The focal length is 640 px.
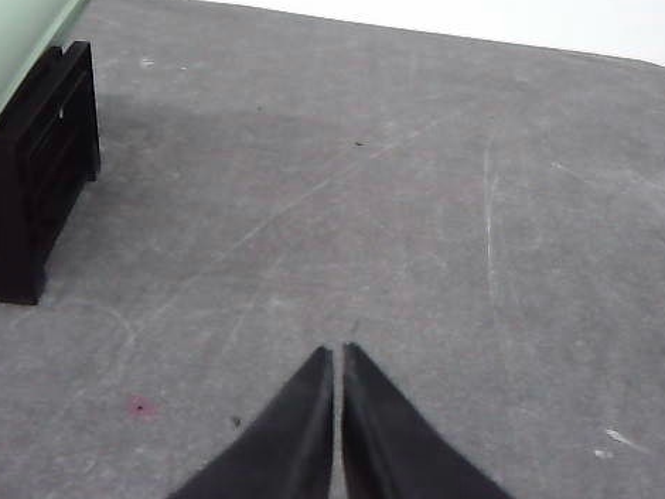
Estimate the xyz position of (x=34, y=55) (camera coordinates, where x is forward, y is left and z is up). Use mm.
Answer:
(225, 105, 69)

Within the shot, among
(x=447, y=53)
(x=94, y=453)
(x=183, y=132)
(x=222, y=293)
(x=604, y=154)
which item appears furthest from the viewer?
(x=447, y=53)

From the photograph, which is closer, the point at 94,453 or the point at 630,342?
the point at 94,453

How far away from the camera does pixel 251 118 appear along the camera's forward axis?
457mm

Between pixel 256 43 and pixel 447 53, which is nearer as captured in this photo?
pixel 256 43

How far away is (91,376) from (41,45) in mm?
127

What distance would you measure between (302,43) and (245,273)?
1.150 ft

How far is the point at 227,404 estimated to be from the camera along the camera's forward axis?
0.26 meters

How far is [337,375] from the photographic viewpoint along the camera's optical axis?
230 mm

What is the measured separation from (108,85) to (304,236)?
220 millimetres

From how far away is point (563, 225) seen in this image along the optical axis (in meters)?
0.40

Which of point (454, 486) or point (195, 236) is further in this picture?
point (195, 236)

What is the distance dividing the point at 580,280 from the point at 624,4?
427 millimetres

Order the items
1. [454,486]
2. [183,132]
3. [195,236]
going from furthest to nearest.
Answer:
1. [183,132]
2. [195,236]
3. [454,486]

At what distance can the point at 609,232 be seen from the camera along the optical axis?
396 millimetres

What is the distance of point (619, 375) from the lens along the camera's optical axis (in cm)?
29.7

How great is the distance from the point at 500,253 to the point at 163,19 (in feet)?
1.35

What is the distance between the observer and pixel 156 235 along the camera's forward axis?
0.33 meters

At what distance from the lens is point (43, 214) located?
0.958 feet

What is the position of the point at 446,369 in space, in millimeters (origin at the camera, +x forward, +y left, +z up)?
(285, -50, -53)

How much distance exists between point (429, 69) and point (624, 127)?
0.18m

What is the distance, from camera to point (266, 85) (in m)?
0.51

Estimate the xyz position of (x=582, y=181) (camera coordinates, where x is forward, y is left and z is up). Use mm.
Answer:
(444, -174, 47)
